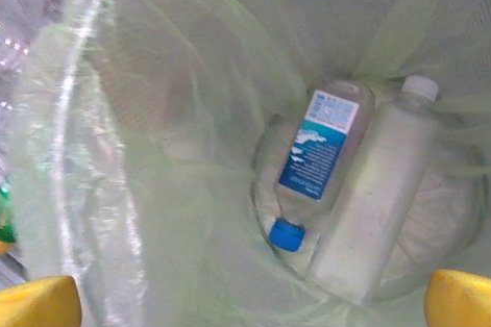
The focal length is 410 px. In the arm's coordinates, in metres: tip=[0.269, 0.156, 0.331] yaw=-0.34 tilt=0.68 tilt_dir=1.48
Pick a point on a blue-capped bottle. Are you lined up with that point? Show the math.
Blue-capped bottle: at (316, 164)
Where the gripper would land if lowered straight down: (312, 242)
Error right in the picture ~ 0.008 m
Error up in the picture ~ 0.067 m
Picture right, in the arm's axes = (cos(yaw), sin(yaw)) = (cos(-0.34), sin(-0.34)) = (0.943, -0.333)
Picture up, in the arm's axes = (-sin(yaw), cos(yaw)) = (0.333, 0.943)
Move = error right * picture right + error up * picture up = 0.008 * (0.943, -0.333) + 0.067 * (0.333, 0.943) = (0.030, 0.061) m
Target = tip + move = (0.269, 0.156) + (0.030, 0.061) = (0.299, 0.217) m
Length of the move = sqrt(0.030**2 + 0.061**2) = 0.068 m
Lined up (within 0.02 m)? 0.068 >= 0.02, so no
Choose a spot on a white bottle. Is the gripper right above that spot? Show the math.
White bottle: at (377, 202)
Where the gripper would land if lowered straight down: (312, 242)
Error right in the picture ~ 0.057 m
Error up in the picture ~ 0.033 m
Picture right, in the arm's axes = (cos(yaw), sin(yaw)) = (cos(-0.34), sin(-0.34)) = (0.943, -0.333)
Picture up, in the arm's axes = (-sin(yaw), cos(yaw)) = (0.333, 0.943)
Move = error right * picture right + error up * picture up = 0.057 * (0.943, -0.333) + 0.033 * (0.333, 0.943) = (0.065, 0.012) m
Target = tip + move = (0.269, 0.156) + (0.065, 0.012) = (0.334, 0.168) m
Length of the move = sqrt(0.065**2 + 0.012**2) = 0.066 m
Lined up (within 0.02 m)? 0.066 >= 0.02, so no
